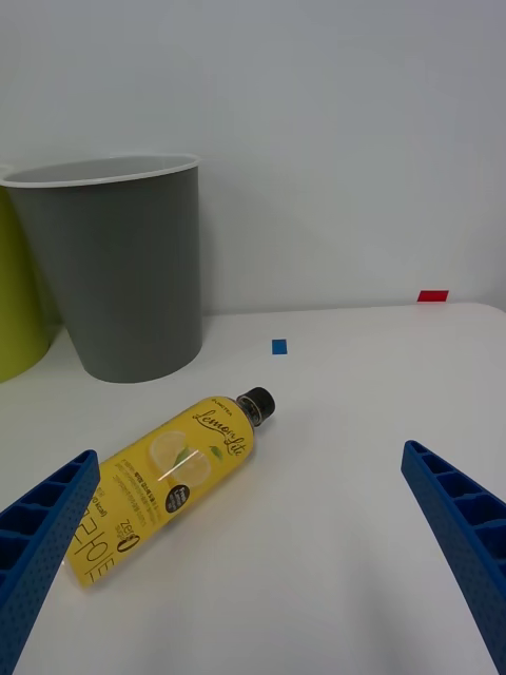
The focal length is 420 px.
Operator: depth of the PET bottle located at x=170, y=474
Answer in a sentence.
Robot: From where the picture was taken, the PET bottle located at x=170, y=474 is about 296 mm away.
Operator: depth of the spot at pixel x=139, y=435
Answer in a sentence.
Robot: From where the picture was taken, the spot at pixel x=139, y=435 is about 410 mm away.
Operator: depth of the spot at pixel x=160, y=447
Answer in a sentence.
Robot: From where the picture was taken, the spot at pixel x=160, y=447 is about 307 mm away.
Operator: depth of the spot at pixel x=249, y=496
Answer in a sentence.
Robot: From where the picture was taken, the spot at pixel x=249, y=496 is about 340 mm away.
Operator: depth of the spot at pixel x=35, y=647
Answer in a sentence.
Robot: From where the picture was taken, the spot at pixel x=35, y=647 is about 250 mm away.
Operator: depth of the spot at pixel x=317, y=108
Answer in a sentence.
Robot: From where the picture was taken, the spot at pixel x=317, y=108 is about 502 mm away.
